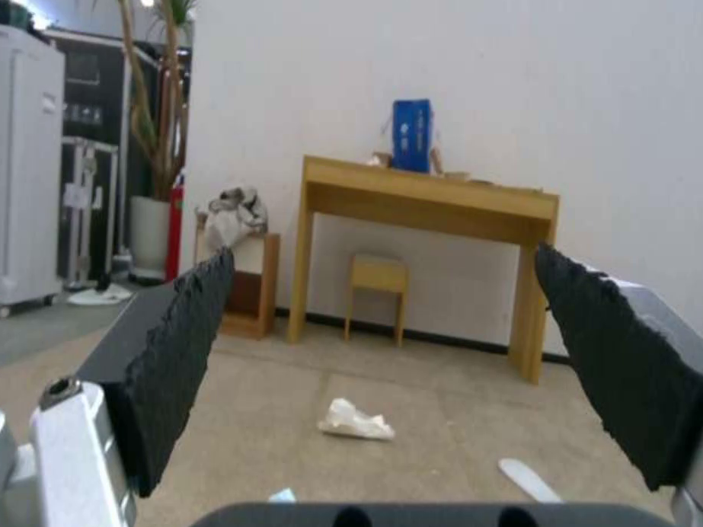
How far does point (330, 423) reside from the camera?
1.256m

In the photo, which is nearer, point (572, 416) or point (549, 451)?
point (549, 451)

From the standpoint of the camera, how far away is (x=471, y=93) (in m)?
2.359

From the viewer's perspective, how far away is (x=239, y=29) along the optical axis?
2446mm

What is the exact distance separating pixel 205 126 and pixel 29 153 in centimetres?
95.0

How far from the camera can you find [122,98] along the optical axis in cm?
284.5

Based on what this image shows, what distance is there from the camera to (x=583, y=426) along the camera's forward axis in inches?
62.72

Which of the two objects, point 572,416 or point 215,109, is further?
point 215,109

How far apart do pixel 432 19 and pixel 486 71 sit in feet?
1.398

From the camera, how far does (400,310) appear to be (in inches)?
90.51

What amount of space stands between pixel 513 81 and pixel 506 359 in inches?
52.28

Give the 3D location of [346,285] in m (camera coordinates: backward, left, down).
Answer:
(-2.506, 0.036, 0.113)

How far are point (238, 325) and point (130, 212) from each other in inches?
53.98

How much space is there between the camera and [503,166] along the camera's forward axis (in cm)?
237.9

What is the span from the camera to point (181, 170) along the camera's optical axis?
2.910m

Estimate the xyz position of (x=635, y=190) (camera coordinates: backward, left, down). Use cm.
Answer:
(-231.9, -181.0, -34.8)

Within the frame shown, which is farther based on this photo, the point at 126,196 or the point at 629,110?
the point at 126,196

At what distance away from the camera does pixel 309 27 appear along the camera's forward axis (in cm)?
240.6

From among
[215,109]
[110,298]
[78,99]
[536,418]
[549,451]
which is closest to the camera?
[549,451]

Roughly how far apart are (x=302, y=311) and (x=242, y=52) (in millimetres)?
1346

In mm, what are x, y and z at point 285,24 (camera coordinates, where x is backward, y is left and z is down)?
(-2418, 428, -1173)

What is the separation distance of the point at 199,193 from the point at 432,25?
5.778 ft

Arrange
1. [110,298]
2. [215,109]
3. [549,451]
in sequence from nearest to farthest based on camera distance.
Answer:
[549,451]
[110,298]
[215,109]
